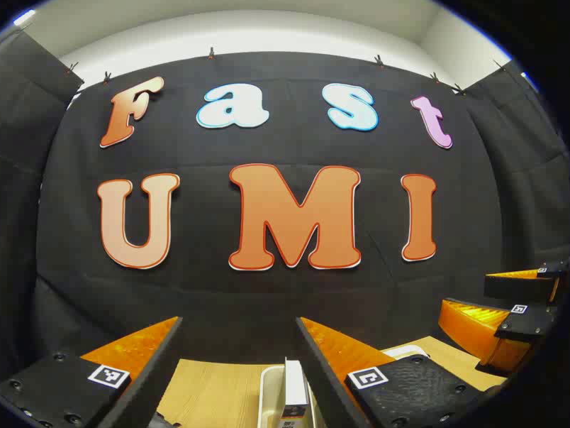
**Compute the depth of the surface at (110, 275) in camera coordinates. (in metres) Roughly is fine. Tell me briefly.**
That's 0.57 meters.

**Quick check: how far is the surface at (266, 53) from the surface at (110, 275)? (in metres) Roughly is fine. Tell me briefly.**
Estimated: 1.16 meters.

**is the surface at (266, 53) behind the surface at (159, 265) depth-wise
Reply YES or NO.**
YES.

**From where this photo was taken, how far away is the surface at (306, 136)? (in metres) Roughly is fine. Tell me briefly.**
0.69 meters.

